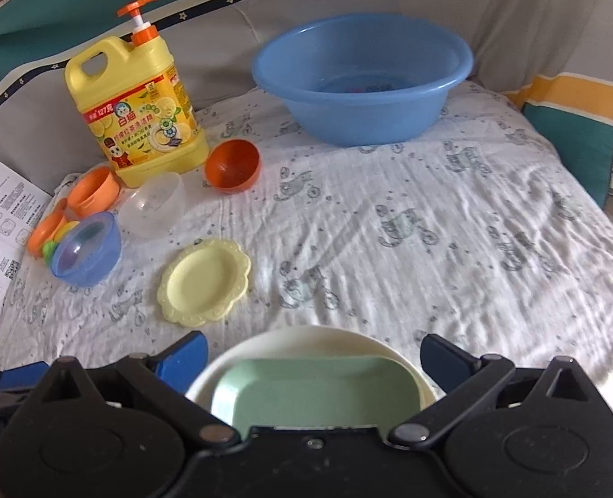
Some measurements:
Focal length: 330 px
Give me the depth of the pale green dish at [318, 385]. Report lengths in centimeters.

~21.0 cm

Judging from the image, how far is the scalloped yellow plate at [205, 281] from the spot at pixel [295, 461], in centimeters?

~27.5 cm

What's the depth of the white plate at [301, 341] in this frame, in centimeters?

~22.6 cm

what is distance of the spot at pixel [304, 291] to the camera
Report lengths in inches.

~10.9 in

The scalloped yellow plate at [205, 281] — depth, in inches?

~12.1 in

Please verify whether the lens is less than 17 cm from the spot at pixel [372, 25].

nope

